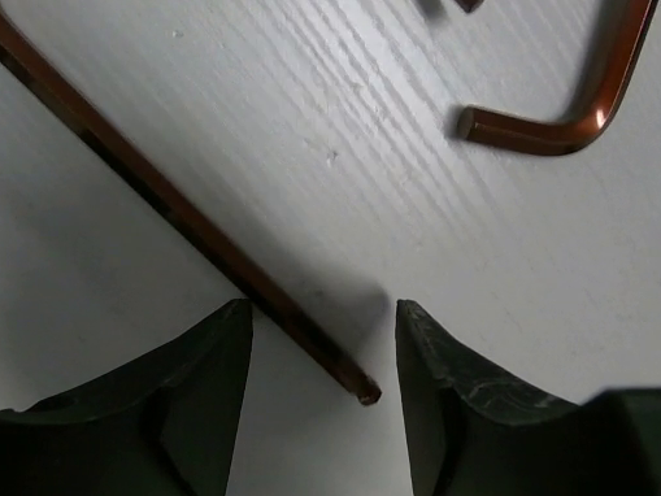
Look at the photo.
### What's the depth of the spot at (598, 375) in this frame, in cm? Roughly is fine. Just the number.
18

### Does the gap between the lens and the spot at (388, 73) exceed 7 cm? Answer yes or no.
yes

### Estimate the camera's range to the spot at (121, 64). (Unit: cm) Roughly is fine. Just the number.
13

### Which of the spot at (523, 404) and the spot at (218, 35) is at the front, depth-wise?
spot at (523, 404)

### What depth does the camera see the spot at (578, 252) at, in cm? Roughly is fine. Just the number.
17

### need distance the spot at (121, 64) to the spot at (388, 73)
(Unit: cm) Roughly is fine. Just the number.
7

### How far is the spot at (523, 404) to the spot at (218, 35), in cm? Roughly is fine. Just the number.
11

